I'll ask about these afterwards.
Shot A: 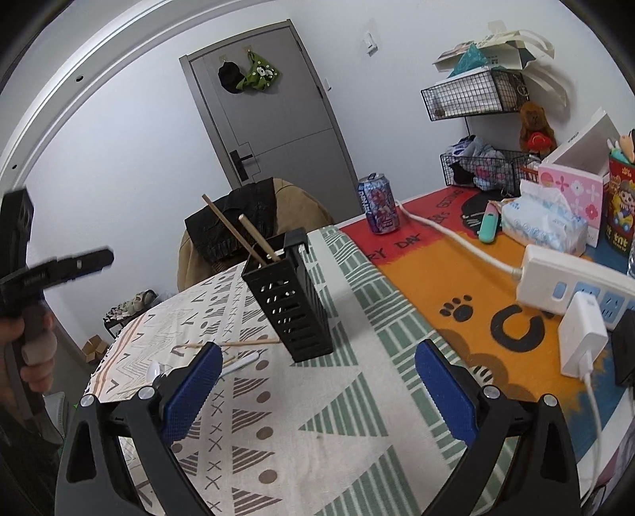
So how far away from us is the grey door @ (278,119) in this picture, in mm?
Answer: about 1471 millimetres
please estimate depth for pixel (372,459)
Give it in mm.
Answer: about 142 millimetres
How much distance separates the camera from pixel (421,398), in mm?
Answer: about 171 millimetres
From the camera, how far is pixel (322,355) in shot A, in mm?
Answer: about 259 millimetres
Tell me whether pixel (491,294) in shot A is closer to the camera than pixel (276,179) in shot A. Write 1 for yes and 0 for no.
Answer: 1
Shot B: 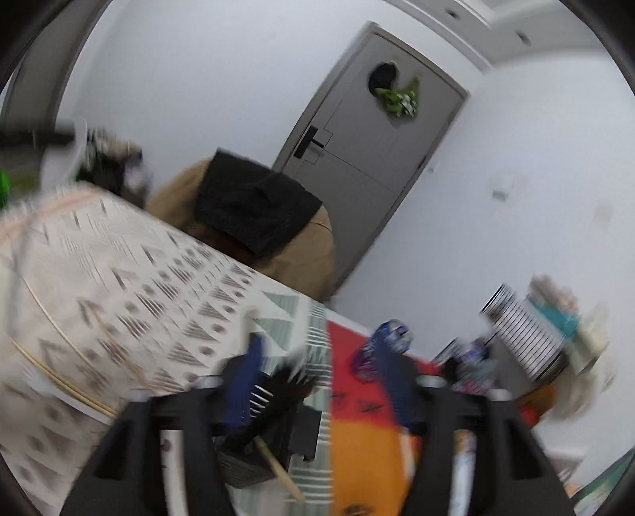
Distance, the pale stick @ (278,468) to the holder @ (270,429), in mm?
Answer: about 31 millimetres
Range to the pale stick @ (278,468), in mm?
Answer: about 112 millimetres
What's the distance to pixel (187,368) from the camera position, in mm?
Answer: about 247 millimetres
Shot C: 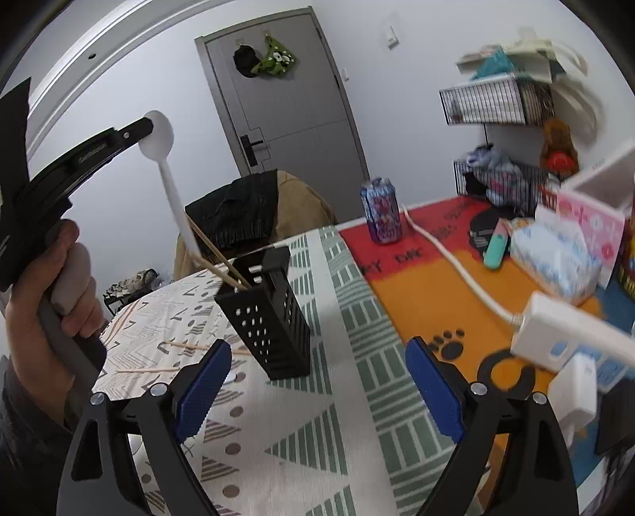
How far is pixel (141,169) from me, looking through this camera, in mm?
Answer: about 1364 millimetres
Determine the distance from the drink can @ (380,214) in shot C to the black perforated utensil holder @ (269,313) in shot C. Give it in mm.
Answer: about 292 millimetres
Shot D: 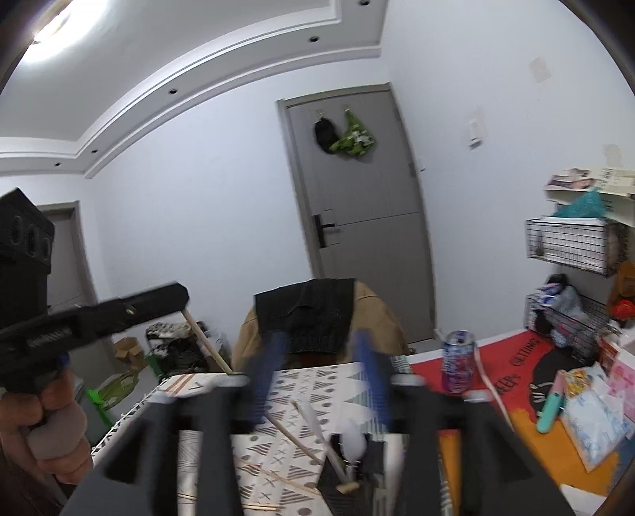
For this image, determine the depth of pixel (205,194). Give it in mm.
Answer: about 1700 millimetres
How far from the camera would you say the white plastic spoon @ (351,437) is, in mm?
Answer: about 200 millimetres
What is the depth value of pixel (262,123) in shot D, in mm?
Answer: about 1556 millimetres
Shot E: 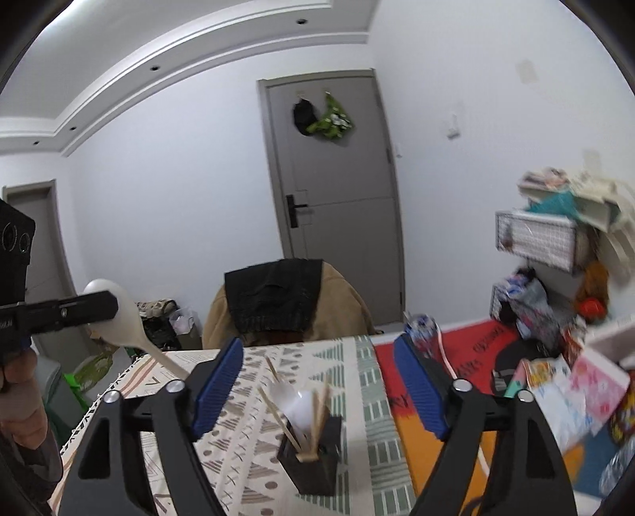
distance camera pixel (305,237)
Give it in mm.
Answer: about 1741 millimetres
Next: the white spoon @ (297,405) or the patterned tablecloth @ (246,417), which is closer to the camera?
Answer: the white spoon
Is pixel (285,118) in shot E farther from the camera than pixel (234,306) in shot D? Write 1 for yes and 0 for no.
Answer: 0
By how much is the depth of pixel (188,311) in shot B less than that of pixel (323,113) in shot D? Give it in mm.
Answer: 1189 millimetres
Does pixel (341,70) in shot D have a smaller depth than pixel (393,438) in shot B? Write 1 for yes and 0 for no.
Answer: 0
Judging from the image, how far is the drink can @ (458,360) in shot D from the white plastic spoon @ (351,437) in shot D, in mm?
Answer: about 260 millimetres
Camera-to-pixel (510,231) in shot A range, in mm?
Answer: about 293 millimetres
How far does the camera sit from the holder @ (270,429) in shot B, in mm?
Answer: about 139 millimetres
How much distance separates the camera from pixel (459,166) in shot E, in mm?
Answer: about 807 millimetres
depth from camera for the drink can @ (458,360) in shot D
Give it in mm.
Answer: about 352 millimetres
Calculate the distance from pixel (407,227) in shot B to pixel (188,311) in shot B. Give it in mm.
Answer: about 1364 millimetres
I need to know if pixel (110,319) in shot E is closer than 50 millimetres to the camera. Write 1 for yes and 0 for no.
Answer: 0
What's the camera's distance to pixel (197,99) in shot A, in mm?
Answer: about 1253 millimetres
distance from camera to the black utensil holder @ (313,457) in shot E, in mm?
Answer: about 185 millimetres
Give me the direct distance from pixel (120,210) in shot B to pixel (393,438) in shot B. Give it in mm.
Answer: about 687 millimetres
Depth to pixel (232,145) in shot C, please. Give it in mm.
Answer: about 1459 millimetres
